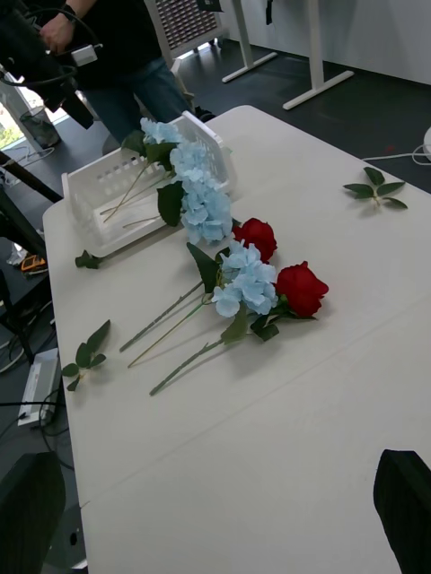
the surface at (393, 205) depth (from camera) ... 0.631 m
Euclidean the surface at (294, 482)–the surface at (251, 78) ... 3.497 m
the surface at (396, 274) to the surface at (137, 349) dist ... 0.432 m
true distance the surface at (225, 96) to the surface at (393, 205) ... 2.909 m
farthest of the surface at (294, 482) and the surface at (137, 349) ... the surface at (137, 349)
the surface at (184, 6) depth estimate ... 3.747 m
